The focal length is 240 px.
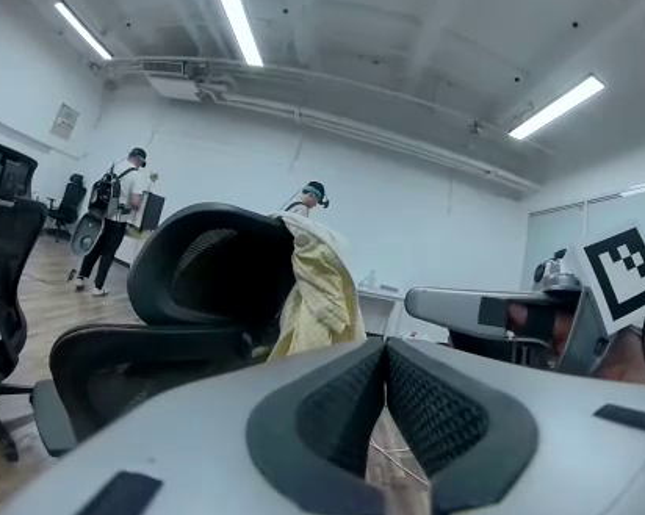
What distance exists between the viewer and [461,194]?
324.2cm

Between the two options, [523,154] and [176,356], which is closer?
[176,356]

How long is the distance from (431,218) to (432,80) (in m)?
2.105

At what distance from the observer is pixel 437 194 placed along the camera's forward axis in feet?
10.762

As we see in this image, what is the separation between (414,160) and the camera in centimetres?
328.8

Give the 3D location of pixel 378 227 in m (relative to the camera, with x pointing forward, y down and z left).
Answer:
(3.377, -0.430, -0.806)

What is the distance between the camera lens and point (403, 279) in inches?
132.60

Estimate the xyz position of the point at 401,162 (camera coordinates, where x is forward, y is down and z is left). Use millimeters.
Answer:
(3305, -1480, -1192)

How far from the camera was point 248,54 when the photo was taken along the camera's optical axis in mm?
2041

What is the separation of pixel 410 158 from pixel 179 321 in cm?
374.7

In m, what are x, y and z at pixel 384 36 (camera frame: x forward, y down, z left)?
(2.113, -2.746, -0.630)

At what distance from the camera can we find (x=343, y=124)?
9.561 feet

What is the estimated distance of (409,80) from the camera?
270.5 centimetres

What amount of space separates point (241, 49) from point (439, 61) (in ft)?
8.033

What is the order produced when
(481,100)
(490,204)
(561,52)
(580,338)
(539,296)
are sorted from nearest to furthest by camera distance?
(580,338)
(539,296)
(561,52)
(481,100)
(490,204)

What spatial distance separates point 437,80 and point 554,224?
9.232 feet

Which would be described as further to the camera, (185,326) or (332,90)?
(332,90)

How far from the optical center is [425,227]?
10.875 ft

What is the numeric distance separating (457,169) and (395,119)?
4.382 feet

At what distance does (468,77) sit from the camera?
2.204m

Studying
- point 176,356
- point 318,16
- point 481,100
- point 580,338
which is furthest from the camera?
point 481,100

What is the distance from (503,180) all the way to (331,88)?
3116 mm

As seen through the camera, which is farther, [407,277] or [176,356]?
[407,277]
